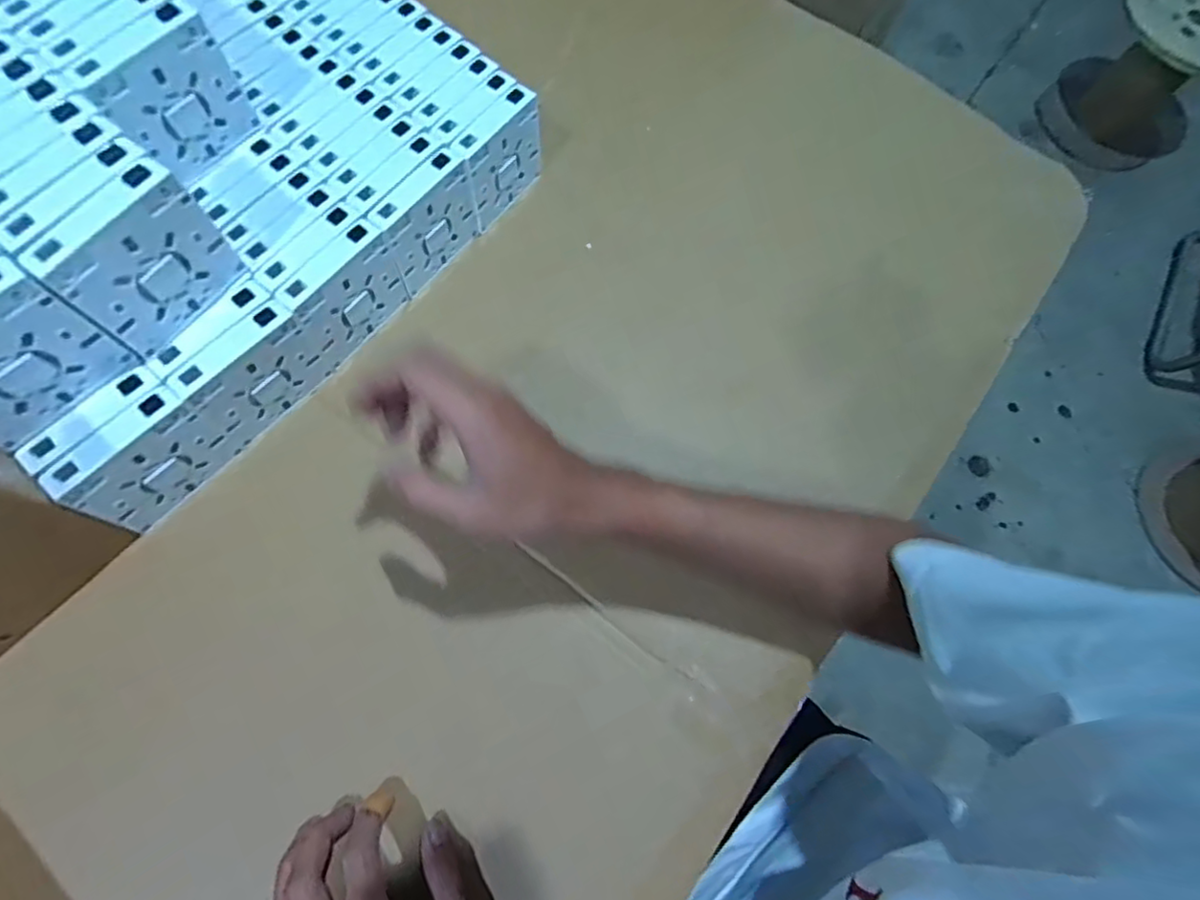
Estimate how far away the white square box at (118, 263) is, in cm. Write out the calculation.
Edge pixels: (66, 302), (190, 194)
Actual size ≈ 9.8 cm
Size in pixels = √((190 - 66)² + (302 - 194)²) = 164 px
Focal length ≈ 610 px
Depth = focal length · actual size / size in pixels = 610 · 9.8 / 164 = 36.5 cm
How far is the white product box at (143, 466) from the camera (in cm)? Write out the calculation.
Edge pixels: (68, 506), (237, 406)
Actual size ≈ 13.1 cm
Size in pixels = √((237 - 68)² + (506 - 406)²) = 196 px
Depth = focal length · actual size / size in pixels = 610 · 13.1 / 196 = 40.8 cm
